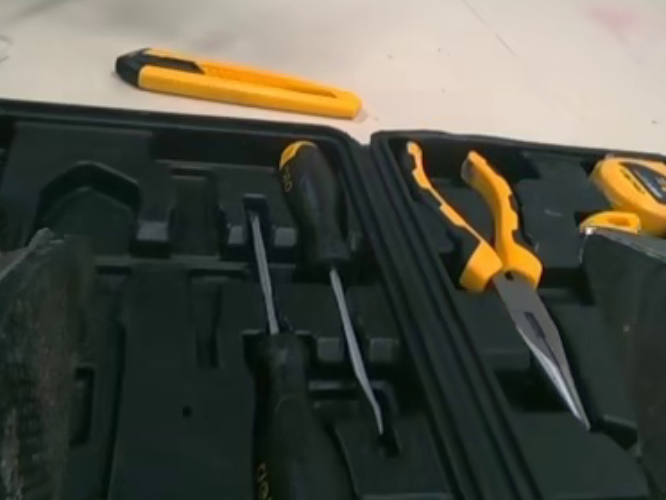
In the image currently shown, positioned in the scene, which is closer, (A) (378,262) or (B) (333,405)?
(B) (333,405)

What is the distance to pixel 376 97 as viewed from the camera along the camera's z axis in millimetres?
439

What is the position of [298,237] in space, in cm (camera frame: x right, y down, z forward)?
(-1.5, -0.5, 29.1)

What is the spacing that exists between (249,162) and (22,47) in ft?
0.565

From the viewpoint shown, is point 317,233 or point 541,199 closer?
point 317,233

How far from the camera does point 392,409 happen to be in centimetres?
23.7

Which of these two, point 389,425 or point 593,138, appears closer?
point 389,425

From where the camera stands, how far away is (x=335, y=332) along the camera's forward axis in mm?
253

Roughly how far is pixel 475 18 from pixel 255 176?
358mm

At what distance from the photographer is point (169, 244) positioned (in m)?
0.273

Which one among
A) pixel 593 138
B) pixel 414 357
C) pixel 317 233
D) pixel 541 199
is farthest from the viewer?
pixel 593 138

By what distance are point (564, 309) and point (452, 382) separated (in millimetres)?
67

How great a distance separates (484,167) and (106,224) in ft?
0.587

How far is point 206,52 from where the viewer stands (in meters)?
0.436

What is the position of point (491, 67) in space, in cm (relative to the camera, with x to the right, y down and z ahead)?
(11.6, -13.5, 51.6)

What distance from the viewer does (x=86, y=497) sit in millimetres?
196

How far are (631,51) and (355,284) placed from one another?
1.448 feet

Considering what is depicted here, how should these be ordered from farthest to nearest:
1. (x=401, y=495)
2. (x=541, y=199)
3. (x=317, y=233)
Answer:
(x=541, y=199)
(x=317, y=233)
(x=401, y=495)

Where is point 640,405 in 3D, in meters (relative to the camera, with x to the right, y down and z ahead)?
(0.037, 0.019, 0.090)

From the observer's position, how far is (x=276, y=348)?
23.6 cm

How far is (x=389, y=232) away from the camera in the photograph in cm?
29.1

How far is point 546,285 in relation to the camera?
30.6cm

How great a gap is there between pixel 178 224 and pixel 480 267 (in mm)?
123
